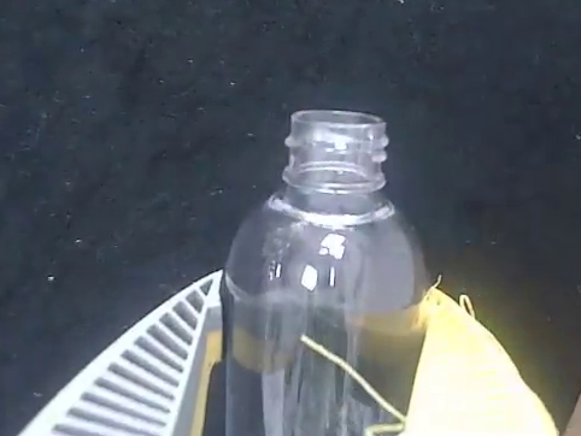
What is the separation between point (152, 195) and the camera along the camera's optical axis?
170 mm

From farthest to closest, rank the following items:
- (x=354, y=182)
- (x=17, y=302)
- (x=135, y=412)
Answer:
(x=17, y=302) > (x=354, y=182) > (x=135, y=412)

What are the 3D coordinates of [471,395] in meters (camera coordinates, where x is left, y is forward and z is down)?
(-0.030, 0.092, 0.030)

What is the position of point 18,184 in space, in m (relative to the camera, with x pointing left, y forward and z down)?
(0.081, 0.165, -0.010)

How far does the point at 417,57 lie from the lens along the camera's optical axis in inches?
7.90

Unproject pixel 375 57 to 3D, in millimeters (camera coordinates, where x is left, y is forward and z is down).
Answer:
(-31, 198, -58)

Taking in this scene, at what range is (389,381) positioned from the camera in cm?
10.9

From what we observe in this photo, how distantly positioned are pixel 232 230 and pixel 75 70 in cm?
7.2

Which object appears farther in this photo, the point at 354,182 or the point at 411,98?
the point at 411,98

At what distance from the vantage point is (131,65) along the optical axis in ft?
0.593

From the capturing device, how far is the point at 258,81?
0.613 ft

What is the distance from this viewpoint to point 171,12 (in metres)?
0.188

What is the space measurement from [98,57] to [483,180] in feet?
0.449

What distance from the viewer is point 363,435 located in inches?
4.32

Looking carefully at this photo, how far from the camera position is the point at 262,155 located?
0.179 metres

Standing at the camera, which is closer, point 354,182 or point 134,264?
point 354,182

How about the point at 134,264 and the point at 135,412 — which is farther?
the point at 134,264

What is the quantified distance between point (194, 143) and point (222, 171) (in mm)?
13

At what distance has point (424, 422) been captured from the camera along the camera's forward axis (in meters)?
0.086

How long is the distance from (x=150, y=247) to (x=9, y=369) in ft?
0.162

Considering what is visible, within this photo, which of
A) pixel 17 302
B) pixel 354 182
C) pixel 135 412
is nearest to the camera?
pixel 135 412

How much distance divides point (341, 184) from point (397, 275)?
0.071 feet

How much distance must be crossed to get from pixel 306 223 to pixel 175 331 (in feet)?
0.111
